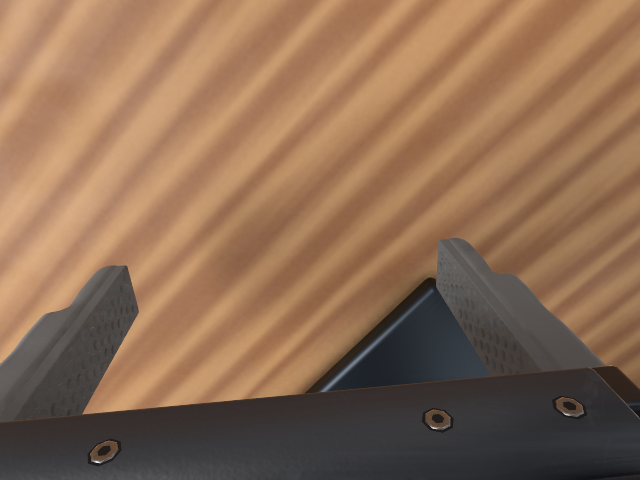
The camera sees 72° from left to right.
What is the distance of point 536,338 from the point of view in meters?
0.104

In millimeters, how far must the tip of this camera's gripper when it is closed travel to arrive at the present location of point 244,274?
49

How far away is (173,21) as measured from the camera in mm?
162

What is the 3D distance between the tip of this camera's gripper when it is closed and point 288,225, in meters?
0.040

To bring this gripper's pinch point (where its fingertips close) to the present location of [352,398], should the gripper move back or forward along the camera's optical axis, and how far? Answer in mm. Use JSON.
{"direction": "back", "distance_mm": 90}

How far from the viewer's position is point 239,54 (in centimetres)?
16.8

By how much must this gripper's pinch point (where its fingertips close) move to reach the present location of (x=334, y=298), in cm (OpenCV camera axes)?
(1.9, 1.5, 5.1)

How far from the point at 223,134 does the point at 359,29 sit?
0.218ft

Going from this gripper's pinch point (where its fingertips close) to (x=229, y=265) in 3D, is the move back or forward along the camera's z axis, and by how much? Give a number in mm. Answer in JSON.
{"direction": "forward", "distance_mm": 40}

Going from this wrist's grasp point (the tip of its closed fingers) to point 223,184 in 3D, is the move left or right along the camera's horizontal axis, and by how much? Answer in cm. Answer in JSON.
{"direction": "left", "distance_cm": 2.9}

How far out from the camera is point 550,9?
17.0 centimetres

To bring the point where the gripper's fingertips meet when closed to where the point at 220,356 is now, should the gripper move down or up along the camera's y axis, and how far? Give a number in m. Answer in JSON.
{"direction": "down", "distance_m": 0.045}

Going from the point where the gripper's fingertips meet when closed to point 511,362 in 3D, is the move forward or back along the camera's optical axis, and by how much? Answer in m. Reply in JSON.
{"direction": "back", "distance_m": 0.055}

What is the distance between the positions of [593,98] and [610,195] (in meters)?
0.047

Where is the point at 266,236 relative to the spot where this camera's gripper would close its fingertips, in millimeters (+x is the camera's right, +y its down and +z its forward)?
(-12, -15, 36)

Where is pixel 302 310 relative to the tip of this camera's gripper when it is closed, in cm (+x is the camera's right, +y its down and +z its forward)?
(0.4, 2.1, 5.3)

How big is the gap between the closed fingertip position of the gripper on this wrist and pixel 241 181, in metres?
0.050

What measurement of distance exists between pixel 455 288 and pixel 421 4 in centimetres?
10.6

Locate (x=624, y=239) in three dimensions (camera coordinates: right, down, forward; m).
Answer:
(0.146, 0.000, 0.212)

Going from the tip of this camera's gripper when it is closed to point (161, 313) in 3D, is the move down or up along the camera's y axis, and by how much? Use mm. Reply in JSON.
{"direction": "down", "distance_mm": 22}
